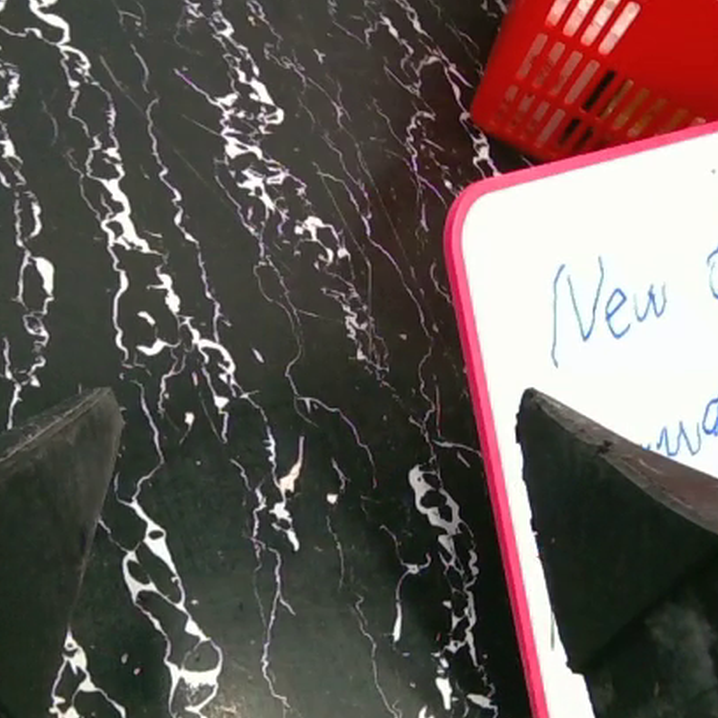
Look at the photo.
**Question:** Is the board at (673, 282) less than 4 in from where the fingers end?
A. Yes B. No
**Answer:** B

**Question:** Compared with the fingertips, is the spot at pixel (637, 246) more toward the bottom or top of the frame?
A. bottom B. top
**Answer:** B

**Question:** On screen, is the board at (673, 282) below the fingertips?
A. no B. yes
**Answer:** A

